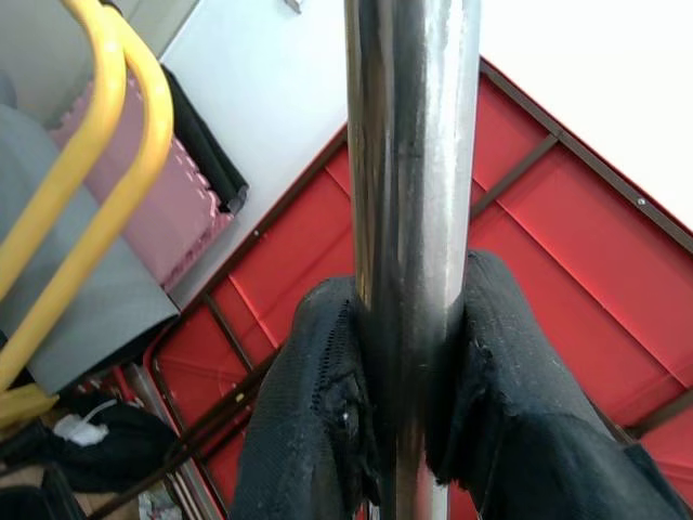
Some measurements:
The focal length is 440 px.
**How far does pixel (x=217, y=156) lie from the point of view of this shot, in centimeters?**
Its depth is about 94.9 centimeters.

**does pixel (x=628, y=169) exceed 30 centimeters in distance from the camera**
Yes.

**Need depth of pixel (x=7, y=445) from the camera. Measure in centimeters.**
That's 82.1 centimeters.

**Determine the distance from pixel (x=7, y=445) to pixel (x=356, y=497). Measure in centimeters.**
The distance is about 104.1 centimeters.

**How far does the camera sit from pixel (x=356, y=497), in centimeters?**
The depth is 6.5 centimeters.

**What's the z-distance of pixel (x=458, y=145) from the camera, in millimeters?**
63 millimeters, roughly.

